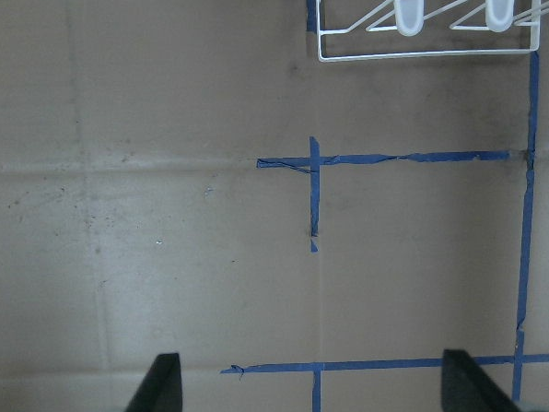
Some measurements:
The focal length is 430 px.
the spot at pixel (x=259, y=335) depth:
497 mm.
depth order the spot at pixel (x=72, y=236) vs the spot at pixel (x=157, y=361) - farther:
The spot at pixel (x=72, y=236).
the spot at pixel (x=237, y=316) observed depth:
493 mm.
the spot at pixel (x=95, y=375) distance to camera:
503 mm.
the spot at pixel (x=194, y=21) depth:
446 mm.
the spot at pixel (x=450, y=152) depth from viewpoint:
467 mm.
